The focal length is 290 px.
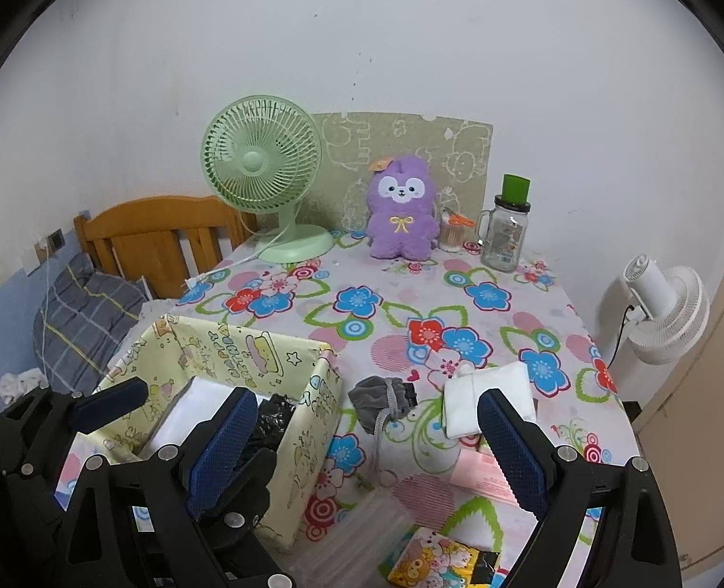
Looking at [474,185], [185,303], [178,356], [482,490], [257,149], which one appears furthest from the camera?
[474,185]

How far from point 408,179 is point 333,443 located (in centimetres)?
49.7

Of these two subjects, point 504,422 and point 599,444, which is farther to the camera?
point 599,444

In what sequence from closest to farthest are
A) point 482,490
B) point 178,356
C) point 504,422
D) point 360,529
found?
point 504,422
point 360,529
point 482,490
point 178,356

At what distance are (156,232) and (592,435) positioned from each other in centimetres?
112.9

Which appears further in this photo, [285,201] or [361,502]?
[285,201]

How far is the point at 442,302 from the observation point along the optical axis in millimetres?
452

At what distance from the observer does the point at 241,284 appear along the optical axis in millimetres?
508

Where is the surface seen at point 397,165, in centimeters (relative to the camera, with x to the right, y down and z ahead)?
(7.5, -27.4, 58.1)

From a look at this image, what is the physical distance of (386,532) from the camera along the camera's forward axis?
178 millimetres

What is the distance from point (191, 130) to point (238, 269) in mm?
457

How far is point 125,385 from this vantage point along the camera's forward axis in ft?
0.39

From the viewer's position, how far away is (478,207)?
0.63 m

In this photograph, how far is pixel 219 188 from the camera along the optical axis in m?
0.47

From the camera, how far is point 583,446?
22.2 cm

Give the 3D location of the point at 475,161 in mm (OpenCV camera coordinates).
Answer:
(250, -297, 572)

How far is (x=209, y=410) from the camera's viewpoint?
0.27 meters

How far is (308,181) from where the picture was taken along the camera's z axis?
1.566 feet

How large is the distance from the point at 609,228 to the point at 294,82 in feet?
2.82

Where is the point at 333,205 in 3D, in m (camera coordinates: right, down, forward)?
(-0.069, -0.215, 0.689)

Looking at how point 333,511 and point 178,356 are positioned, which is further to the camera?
point 178,356

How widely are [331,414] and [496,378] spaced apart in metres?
0.16

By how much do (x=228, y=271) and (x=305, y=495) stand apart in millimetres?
472
